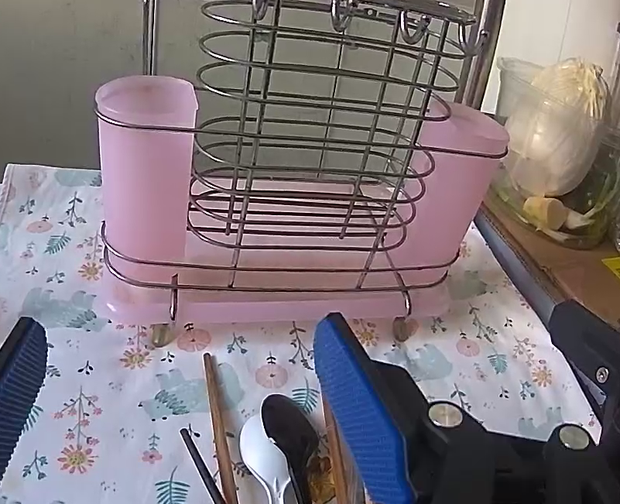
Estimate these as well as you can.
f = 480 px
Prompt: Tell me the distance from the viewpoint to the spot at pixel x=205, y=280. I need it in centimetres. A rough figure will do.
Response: about 32 centimetres

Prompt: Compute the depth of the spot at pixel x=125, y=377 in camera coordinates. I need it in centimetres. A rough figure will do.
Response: about 29 centimetres

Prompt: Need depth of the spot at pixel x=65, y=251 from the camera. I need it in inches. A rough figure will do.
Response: about 14 inches

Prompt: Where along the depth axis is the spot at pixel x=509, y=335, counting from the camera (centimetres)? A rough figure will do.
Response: about 40 centimetres

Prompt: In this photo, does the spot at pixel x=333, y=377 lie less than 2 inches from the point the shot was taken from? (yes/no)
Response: no

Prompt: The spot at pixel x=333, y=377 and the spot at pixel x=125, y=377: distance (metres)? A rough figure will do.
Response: about 0.22 metres

